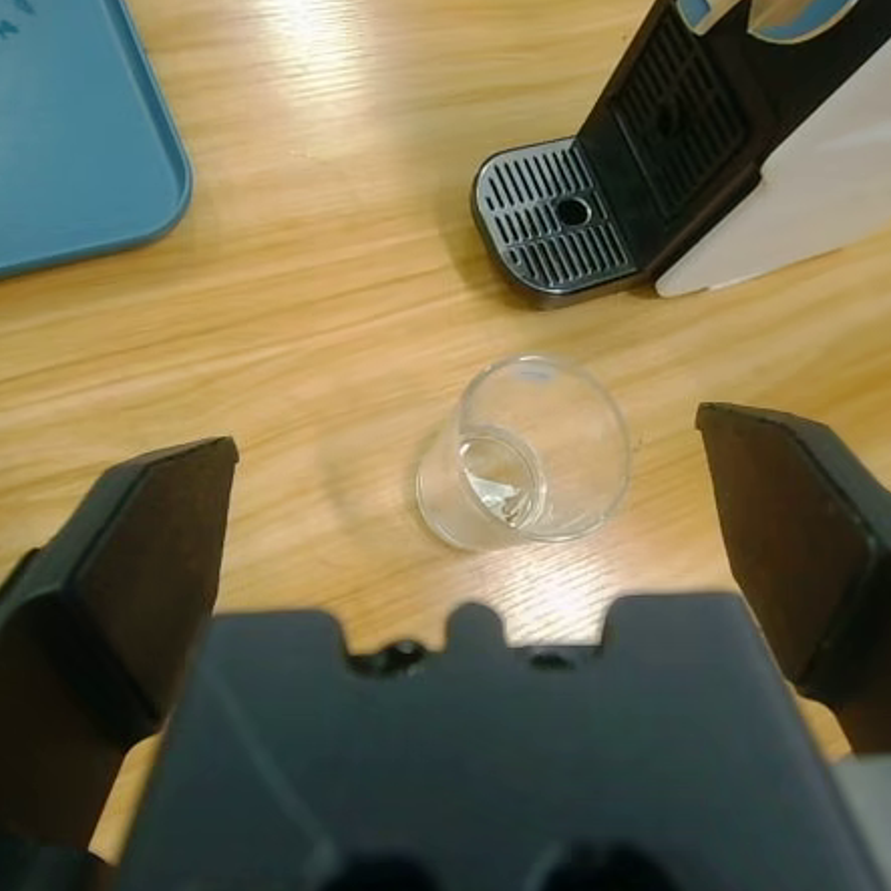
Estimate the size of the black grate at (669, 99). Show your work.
Physical span ≈ 6.8 cm
Endpoints: (644, 47), (711, 182)
Span in pixels = sqrt((711 - 644)^2 + (182 - 47)^2) = 151 px
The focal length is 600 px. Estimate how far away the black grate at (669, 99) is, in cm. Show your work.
Depth = focal length * physical span / span in pixels = 600 * 6.8 / 151 = 27.0 cm
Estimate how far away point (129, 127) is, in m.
0.284
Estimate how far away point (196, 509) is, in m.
0.105
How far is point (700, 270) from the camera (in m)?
0.323
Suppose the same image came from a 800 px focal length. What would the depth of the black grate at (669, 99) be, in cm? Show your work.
Depth = focal length * physical span / span in pixels = 800 * 6.8 / 151 = 36.0 cm
